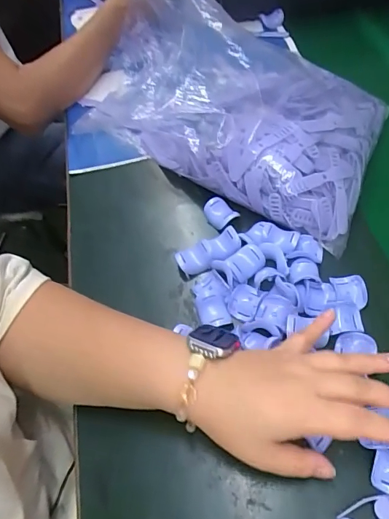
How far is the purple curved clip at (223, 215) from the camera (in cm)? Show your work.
Edges: (206, 202), (229, 223)
Real size ≈ 3.5 cm
Apparent size = √((229 − 206)² + (223 − 202)²) = 31 px
Focal length ≈ 420 px
Distance = focal length × real size / apparent size = 420 × 3.5 / 31 = 47.4 cm
